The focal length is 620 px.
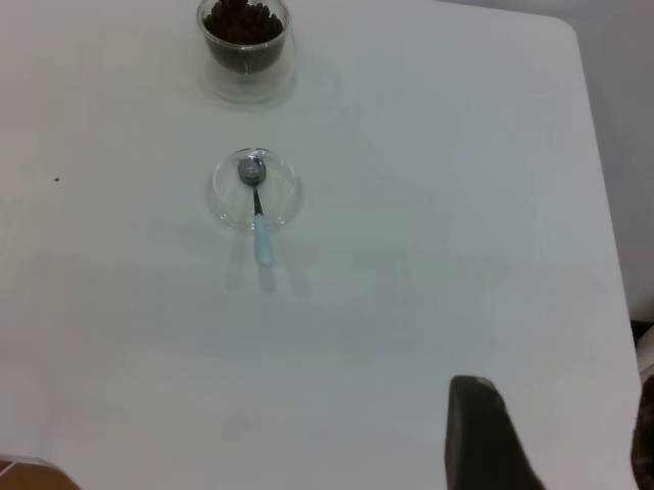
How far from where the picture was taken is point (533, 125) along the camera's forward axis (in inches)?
24.91

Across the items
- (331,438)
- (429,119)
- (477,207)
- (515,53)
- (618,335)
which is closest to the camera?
(331,438)

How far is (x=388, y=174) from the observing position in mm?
585

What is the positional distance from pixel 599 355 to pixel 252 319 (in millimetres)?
281

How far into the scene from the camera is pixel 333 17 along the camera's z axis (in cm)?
69.1

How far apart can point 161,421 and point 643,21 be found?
26.34 inches

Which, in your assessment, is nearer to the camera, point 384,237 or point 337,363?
point 337,363

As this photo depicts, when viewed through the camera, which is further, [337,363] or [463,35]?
[463,35]

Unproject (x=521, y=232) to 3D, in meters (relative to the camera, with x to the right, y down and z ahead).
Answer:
(0.180, -0.017, 0.564)

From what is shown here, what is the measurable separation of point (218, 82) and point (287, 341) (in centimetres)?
28.7

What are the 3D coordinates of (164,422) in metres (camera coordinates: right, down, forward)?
(-0.113, 0.123, 0.449)

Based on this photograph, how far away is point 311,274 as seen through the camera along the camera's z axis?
522 millimetres

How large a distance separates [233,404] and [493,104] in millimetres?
402

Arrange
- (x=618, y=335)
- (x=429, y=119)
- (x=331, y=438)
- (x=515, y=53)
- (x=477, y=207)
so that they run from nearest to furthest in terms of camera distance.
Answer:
(x=331, y=438) → (x=618, y=335) → (x=477, y=207) → (x=429, y=119) → (x=515, y=53)

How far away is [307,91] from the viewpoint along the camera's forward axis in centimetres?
63.1

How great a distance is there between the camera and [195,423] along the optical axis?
450 millimetres

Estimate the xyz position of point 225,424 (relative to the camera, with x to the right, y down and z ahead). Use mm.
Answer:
(-70, 126, 452)

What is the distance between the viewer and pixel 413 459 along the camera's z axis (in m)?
0.45

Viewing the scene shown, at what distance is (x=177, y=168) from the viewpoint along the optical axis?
0.56 metres

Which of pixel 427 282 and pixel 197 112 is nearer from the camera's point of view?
pixel 427 282

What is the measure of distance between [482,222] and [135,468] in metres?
0.35

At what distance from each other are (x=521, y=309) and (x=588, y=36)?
1.330ft

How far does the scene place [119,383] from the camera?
0.46 meters
